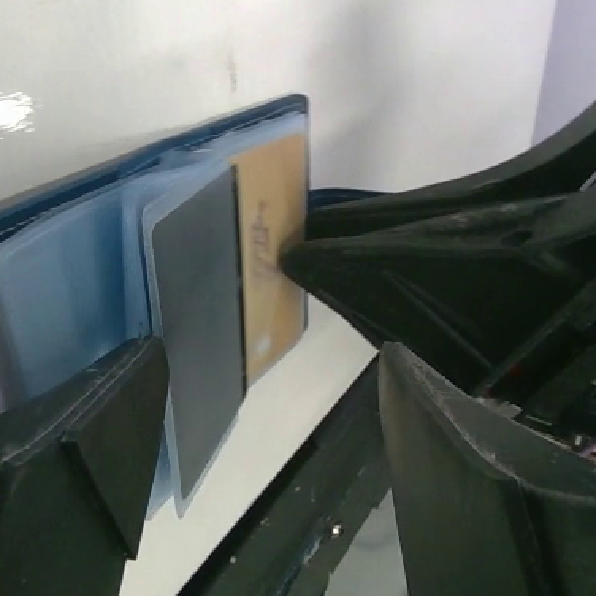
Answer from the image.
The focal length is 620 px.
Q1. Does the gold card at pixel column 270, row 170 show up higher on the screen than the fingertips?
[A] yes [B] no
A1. A

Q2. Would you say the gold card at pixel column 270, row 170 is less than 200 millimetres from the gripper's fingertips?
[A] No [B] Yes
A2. B

